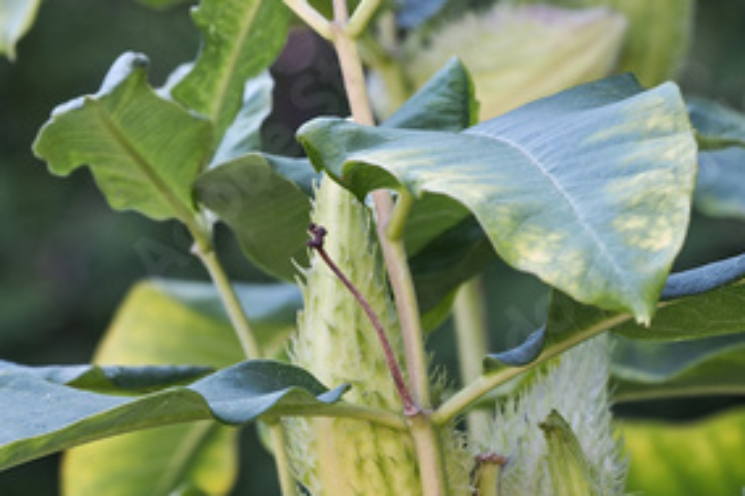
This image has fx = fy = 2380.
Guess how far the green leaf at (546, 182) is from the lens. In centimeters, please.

Around 42.0 centimeters.

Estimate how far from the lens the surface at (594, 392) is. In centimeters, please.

That's 53.0 centimeters.

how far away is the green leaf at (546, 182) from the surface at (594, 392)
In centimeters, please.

Best guess: 11.6 centimeters.

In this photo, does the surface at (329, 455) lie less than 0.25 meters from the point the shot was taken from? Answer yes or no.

No.

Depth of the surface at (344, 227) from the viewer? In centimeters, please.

The surface at (344, 227) sits about 48.8 centimeters away.

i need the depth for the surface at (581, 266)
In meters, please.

That's 0.397 meters.

